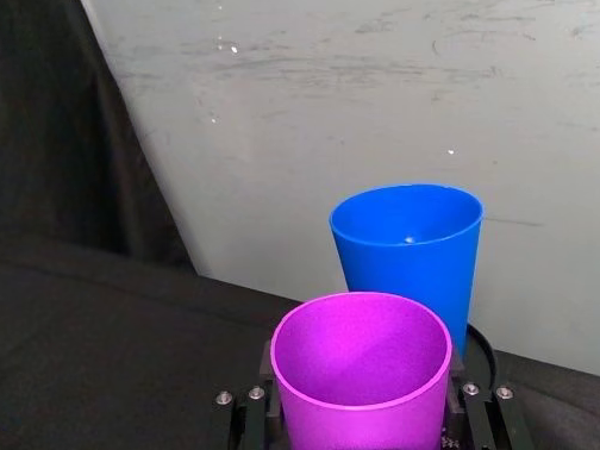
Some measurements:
- Taking depth into account, what's the distance between the purple cup at pixel (361, 389) and pixel (356, 130)? Report lengths in centimetres. Leave out the unit. Write "absent" for anything that's not in the picture.
= 51.3
- depth of pixel (522, 105)
Report lengths in centimetres. Leave out the unit.
= 49.5
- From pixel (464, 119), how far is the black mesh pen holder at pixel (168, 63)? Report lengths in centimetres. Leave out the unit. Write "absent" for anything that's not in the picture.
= absent
- Please report the distance between the lens and the blue cup. Report lengths in centimetres. Leave out the unit. Write "absent" for anything that's not in the picture.
= 17.9
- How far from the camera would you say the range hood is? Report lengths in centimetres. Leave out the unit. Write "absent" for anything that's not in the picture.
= absent
